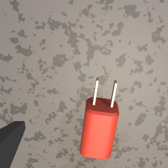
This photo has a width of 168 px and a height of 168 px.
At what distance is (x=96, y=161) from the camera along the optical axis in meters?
0.201

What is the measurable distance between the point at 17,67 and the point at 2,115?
43 millimetres

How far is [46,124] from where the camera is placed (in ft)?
0.623

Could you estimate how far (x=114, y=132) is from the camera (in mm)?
162

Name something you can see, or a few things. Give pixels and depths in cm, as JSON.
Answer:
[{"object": "plug", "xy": [99, 125], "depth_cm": 15.8}]

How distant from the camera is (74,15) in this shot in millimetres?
157

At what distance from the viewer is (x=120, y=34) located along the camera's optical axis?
0.160m

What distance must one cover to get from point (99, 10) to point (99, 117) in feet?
0.234

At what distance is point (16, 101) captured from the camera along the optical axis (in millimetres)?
184

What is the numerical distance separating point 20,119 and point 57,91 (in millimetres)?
39

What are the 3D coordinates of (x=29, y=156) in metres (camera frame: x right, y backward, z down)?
(-0.046, -0.203, 0.062)

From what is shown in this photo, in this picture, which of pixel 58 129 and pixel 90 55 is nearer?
pixel 90 55

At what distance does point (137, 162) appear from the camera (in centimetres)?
19.9

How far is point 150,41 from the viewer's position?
160mm

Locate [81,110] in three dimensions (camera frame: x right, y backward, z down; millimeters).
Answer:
(-2, -184, 21)

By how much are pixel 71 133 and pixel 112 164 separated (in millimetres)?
46
